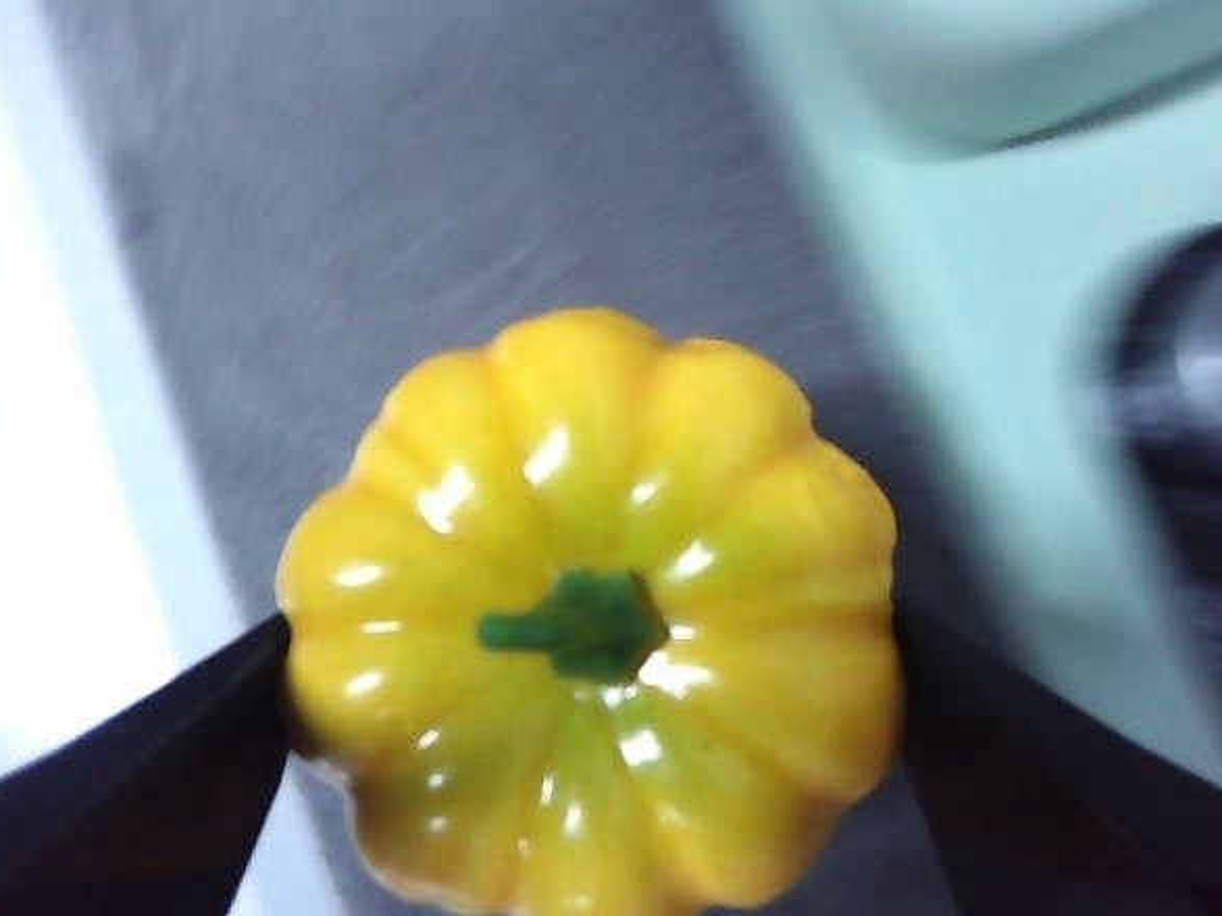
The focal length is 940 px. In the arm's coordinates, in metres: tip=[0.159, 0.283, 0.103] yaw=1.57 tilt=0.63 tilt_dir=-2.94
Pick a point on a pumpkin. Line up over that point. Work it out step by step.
Pumpkin: pixel (594, 615)
Going straight down, the gripper lands at: (598, 638)
Error right in the image ≈ 0.003 m
Error up in the image ≈ 0.002 m
Image right, in the arm's axes = (cos(yaw), sin(yaw)) = (cos(1.57), sin(1.57)) = (0.001, 1.000)
Image up, in the arm's axes = (-sin(yaw), cos(yaw)) = (-1.000, 0.001)
Move = error right × image right + error up × image up = 0.003 × (0.001, 1.000) + 0.002 × (-1.000, 0.001) = (-0.002, 0.003) m
Target = tip + move = (0.159, 0.283) + (-0.002, 0.003) = (0.157, 0.286) m
Distance to move = √((-0.002)² + 0.003²) = 0.004 m
Lined up before the move (within 0.02 m)? 0.004 < 0.02, so yes
